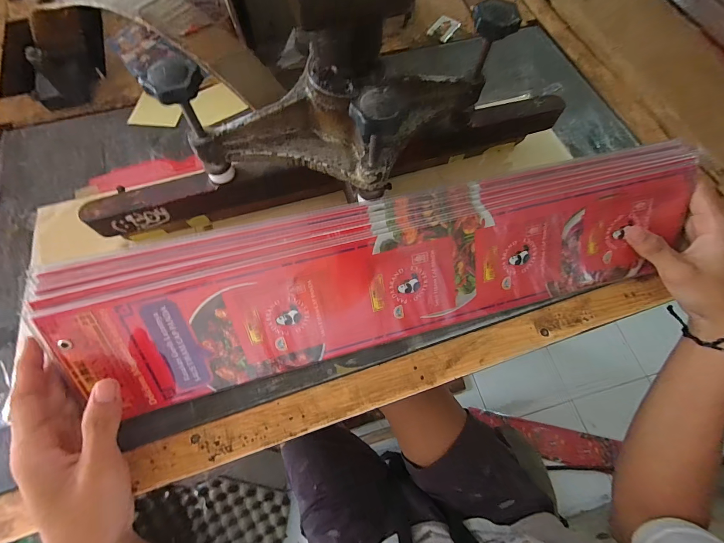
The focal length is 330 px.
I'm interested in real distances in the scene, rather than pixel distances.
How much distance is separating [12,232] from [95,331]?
8.45 inches

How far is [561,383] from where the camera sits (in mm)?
1175

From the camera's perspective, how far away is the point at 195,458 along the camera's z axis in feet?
0.899

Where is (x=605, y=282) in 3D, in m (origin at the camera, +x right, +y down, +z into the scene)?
(0.250, 0.011, 0.336)

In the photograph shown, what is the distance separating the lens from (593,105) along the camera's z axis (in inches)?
17.09

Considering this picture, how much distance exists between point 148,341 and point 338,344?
15.2cm

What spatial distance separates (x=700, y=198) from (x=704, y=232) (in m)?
0.035

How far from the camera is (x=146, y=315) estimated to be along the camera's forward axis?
0.248 metres

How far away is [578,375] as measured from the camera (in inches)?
45.06

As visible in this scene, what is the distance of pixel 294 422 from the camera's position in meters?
0.286

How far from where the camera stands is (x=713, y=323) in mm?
314

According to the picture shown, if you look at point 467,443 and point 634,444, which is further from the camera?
point 467,443

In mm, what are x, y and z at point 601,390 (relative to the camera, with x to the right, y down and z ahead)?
(807, 402, 1107)

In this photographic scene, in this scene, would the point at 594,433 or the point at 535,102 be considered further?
the point at 594,433

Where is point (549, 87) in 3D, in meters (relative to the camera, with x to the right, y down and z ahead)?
(0.252, -0.246, 0.440)

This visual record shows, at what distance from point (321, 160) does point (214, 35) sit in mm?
162

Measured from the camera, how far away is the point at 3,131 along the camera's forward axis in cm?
40.5

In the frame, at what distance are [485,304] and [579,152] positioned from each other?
0.241m

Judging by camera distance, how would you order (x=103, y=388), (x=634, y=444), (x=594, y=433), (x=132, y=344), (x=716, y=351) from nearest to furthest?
1. (x=103, y=388)
2. (x=132, y=344)
3. (x=716, y=351)
4. (x=634, y=444)
5. (x=594, y=433)

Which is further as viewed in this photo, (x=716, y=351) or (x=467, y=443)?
(x=467, y=443)

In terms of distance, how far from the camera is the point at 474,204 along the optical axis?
28.0 cm

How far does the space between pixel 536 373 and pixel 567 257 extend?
108.1 centimetres

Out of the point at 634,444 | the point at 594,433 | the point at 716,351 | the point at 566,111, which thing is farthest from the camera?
the point at 594,433
